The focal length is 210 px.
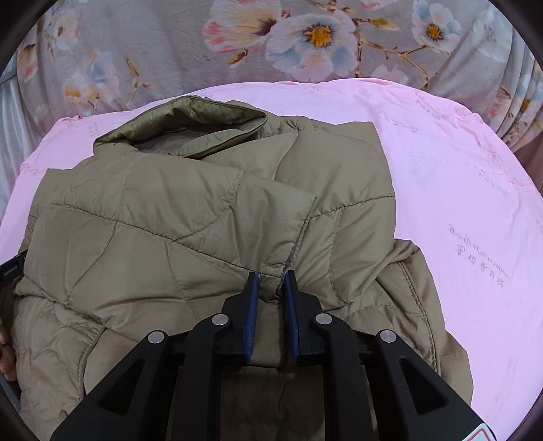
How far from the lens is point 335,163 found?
5.55 inches

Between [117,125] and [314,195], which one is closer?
[314,195]

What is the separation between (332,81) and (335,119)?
0.23m

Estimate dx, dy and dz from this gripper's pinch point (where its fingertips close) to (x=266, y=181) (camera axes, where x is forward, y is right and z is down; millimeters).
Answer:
(1, -5, -65)

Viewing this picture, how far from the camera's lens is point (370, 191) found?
126mm

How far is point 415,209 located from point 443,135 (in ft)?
0.98

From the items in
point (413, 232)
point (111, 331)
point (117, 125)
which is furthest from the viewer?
point (117, 125)

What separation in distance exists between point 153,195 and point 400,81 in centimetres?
60.4

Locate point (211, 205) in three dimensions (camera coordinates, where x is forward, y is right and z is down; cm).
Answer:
(12.6, -3.8, -1.4)

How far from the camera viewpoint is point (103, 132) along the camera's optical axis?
344mm

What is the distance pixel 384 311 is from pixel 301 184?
9.4 centimetres

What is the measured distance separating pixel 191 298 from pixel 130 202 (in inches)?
3.18

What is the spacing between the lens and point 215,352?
59mm

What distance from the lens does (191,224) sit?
122 mm

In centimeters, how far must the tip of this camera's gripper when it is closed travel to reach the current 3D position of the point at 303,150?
10.6

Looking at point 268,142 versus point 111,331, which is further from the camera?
point 268,142

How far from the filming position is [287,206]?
118 millimetres

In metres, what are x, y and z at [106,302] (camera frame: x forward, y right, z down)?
(0.095, -0.103, 0.046)

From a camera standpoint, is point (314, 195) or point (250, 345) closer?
point (250, 345)

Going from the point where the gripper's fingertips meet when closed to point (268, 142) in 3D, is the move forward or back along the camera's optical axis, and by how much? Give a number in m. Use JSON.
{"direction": "forward", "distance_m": 0.052}

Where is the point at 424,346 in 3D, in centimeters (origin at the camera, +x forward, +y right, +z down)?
(7.5, 7.9, 6.1)

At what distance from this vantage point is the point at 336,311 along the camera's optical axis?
3.86 inches

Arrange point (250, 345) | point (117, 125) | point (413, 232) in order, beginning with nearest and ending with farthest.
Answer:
point (250, 345)
point (413, 232)
point (117, 125)

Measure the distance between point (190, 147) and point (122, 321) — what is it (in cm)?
17.9

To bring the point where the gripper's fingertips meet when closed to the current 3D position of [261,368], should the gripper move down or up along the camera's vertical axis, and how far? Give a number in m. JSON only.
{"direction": "down", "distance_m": 0.028}

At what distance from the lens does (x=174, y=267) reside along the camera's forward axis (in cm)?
11.1

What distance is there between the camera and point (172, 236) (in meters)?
0.12
